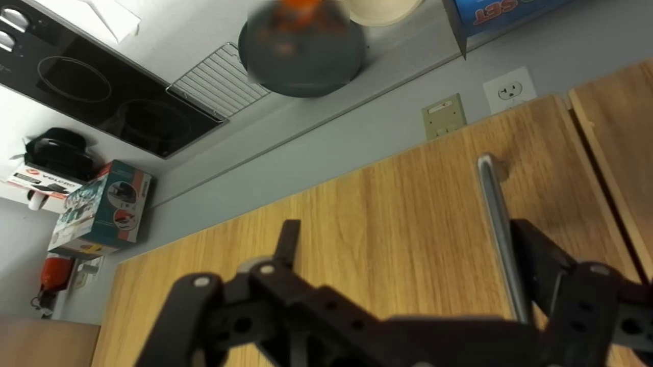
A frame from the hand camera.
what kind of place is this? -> it looks like a kitchen area with a counter and wooden cabinets.
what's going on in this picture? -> a robot gripper is up against the handle of a wooden cabinet door in a kitchen, with a cooktop, a wire rack, a dark pan and some boxes on the counter nearby.
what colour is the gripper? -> the gripper is black.
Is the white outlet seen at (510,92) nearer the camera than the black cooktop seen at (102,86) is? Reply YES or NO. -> YES
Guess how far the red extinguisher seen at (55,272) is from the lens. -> 1.368 m, roughly.
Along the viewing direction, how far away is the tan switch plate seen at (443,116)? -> It's 0.656 m away.
